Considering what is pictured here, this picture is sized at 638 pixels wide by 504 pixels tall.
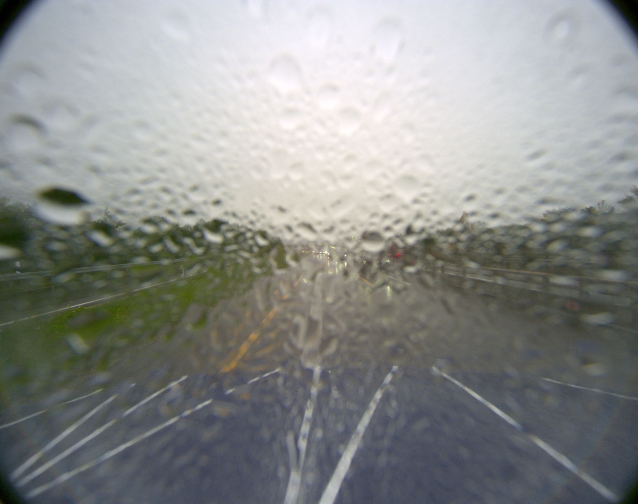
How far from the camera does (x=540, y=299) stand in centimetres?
536

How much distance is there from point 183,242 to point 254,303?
3612 centimetres

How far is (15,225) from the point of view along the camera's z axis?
46.1ft

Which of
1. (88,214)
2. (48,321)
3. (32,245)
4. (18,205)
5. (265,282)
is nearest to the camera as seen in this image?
(48,321)

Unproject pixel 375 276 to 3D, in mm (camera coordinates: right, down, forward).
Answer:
(3476, 1390, 14186)

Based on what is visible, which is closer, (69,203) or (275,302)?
(275,302)

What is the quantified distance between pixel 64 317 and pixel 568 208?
5625cm

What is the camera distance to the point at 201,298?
25.1 ft

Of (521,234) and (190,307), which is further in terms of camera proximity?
(521,234)

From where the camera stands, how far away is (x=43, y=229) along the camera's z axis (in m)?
15.7

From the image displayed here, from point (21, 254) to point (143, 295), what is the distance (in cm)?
1299

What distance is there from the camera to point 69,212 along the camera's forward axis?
17.4 m

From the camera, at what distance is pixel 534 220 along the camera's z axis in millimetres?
42253

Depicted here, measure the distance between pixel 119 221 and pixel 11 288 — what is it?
582 inches

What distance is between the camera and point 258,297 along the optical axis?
8.23 m

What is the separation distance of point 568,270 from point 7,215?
1297 inches

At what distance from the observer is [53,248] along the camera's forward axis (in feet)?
51.1

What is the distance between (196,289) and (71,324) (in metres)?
5.15

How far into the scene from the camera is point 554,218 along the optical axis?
37417mm

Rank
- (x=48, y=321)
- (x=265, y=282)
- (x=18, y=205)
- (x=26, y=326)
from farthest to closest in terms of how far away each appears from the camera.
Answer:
(x=18, y=205)
(x=265, y=282)
(x=48, y=321)
(x=26, y=326)

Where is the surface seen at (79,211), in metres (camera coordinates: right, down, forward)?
(-20.88, -3.71, 19.45)

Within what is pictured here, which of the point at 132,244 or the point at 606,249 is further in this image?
the point at 606,249

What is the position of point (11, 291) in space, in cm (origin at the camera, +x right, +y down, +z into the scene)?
(-1463, 175, 1060)
